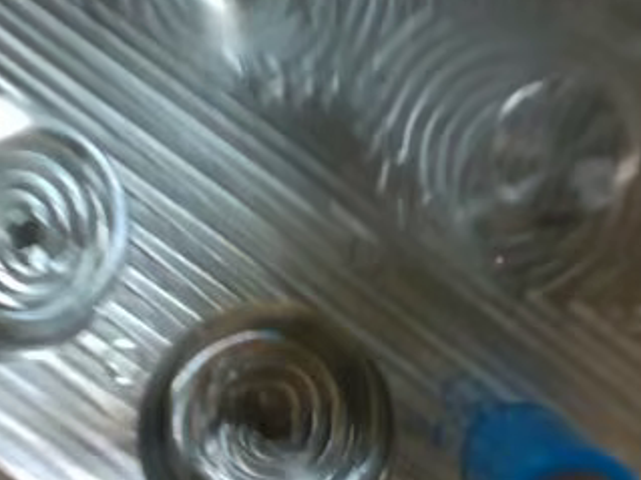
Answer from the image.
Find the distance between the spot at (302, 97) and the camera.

19.6 centimeters.

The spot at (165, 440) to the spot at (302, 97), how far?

5.9 centimeters.

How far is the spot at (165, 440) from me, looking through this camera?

19.4 centimeters.

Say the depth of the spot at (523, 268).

19.3 centimeters.

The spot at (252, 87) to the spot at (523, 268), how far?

5.2 centimeters.

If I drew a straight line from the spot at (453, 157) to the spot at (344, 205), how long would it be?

1.9 centimeters.

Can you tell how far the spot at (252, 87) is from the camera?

19.7 centimeters.

